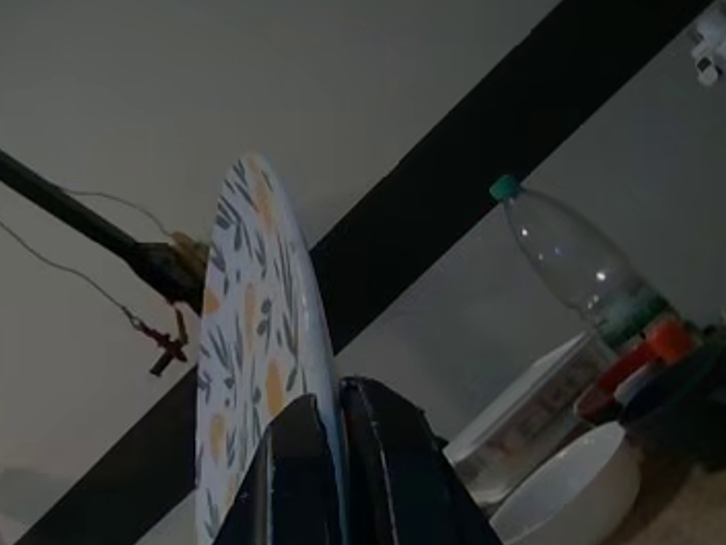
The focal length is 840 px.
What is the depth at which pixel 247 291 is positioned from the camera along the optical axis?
18.8cm

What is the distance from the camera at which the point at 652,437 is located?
24.01 inches

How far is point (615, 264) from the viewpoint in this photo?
35.39 inches

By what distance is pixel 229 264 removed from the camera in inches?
7.99

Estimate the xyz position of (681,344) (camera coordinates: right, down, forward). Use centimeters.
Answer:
(25.5, 5.8, 70.2)

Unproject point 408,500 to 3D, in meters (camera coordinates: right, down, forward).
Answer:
(0.004, 0.022, 0.082)

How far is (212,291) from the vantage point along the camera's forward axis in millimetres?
217

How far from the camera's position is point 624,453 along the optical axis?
66.0 cm

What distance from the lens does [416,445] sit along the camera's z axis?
0.091 m

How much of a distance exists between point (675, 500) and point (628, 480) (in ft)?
0.117

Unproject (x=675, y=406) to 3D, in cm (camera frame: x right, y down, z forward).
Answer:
(21.0, 9.0, 58.7)

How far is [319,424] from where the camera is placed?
3.78 inches

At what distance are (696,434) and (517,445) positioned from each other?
273mm

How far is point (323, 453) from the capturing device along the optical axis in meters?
0.089
